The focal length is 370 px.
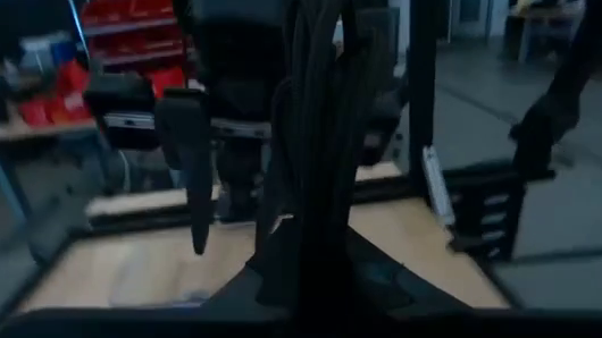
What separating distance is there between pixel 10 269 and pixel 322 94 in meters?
2.896

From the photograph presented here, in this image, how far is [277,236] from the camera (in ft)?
0.300

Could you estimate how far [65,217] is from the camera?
2.817 metres

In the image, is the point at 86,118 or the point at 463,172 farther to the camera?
the point at 86,118

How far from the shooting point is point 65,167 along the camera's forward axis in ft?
12.435

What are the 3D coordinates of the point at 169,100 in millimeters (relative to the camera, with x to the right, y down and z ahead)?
(-78, -41, 215)

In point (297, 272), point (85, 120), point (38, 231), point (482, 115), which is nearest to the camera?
point (297, 272)

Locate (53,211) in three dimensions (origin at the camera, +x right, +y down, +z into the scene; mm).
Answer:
(-2042, 352, 2917)

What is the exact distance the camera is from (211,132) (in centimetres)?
23.4

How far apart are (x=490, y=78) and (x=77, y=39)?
5256 mm

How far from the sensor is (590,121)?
135.02 inches

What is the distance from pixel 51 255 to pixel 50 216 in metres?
2.660

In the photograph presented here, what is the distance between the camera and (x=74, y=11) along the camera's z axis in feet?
13.645

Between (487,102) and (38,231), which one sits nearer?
(38,231)

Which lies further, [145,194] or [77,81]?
[77,81]

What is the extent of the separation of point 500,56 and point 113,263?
6.478 metres

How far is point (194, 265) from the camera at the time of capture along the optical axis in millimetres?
634

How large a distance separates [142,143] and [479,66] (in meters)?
6.295

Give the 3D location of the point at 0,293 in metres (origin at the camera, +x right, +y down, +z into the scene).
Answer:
(-1.742, 0.721, 2.013)

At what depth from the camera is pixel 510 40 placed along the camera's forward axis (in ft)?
17.906

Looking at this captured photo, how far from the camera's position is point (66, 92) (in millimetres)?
2129

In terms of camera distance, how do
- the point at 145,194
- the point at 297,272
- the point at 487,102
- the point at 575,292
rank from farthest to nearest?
the point at 487,102
the point at 575,292
the point at 145,194
the point at 297,272

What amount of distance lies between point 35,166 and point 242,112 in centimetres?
471.1
